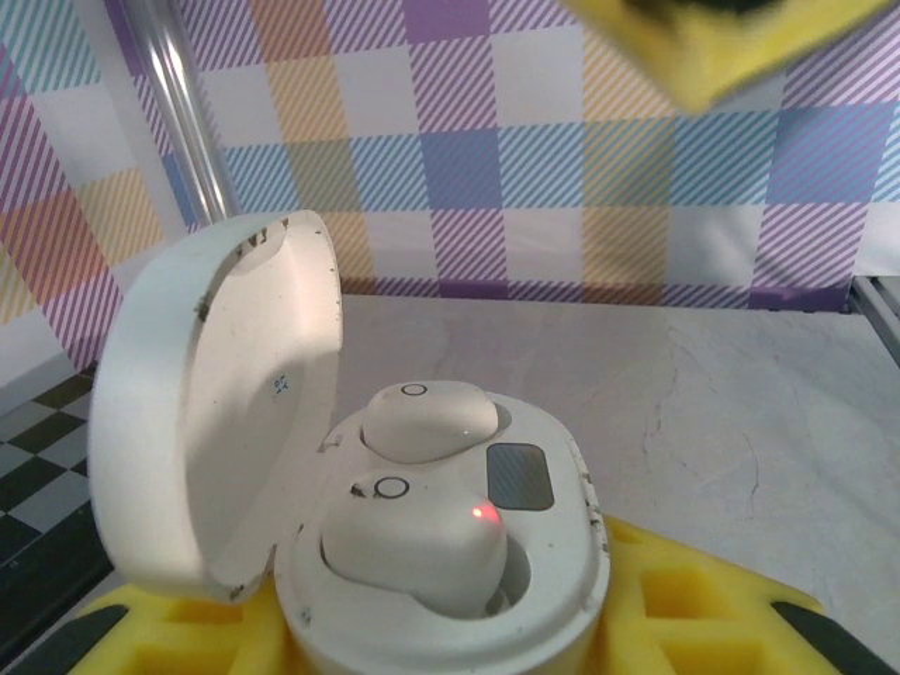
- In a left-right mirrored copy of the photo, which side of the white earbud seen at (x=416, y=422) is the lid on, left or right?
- right
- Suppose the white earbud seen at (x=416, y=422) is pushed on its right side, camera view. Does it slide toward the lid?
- yes
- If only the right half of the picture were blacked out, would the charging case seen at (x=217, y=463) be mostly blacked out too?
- no
